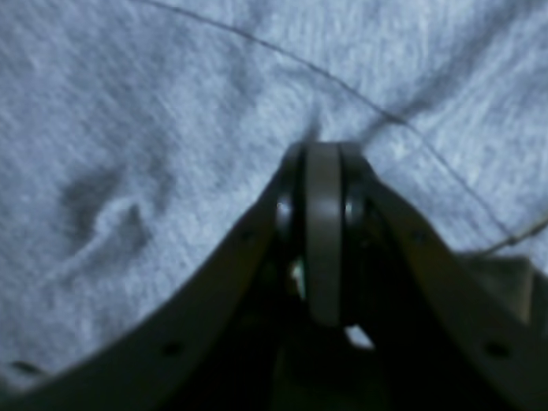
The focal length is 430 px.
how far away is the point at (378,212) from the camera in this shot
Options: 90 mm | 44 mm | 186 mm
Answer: 90 mm
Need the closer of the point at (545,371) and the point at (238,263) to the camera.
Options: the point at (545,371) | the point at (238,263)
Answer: the point at (545,371)
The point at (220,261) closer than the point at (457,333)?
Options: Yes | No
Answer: No
